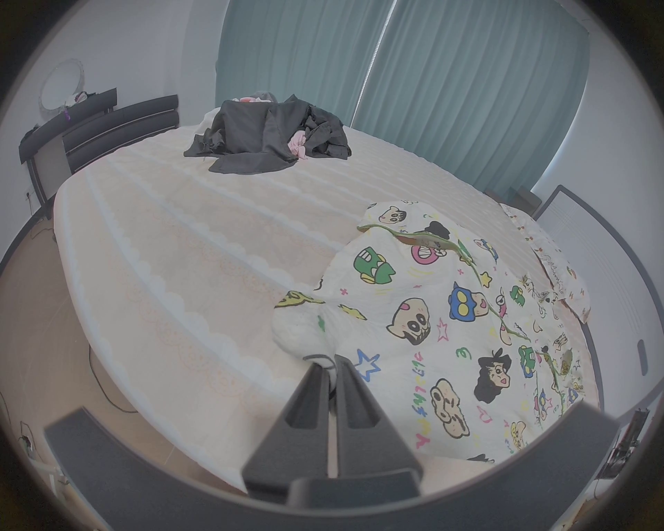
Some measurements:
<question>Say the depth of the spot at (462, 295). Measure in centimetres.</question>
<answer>Somewhere near 15.9 centimetres.</answer>
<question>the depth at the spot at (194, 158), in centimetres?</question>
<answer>Maybe 28.5 centimetres.</answer>
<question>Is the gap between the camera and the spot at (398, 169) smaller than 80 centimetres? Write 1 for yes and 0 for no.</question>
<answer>1</answer>
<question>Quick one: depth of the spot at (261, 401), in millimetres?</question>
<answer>Its depth is about 95 millimetres.</answer>
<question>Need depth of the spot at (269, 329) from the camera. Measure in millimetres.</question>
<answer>The depth is 129 millimetres.</answer>
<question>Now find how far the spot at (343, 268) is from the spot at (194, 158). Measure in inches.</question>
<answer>Around 15.4 inches, point to point.</answer>
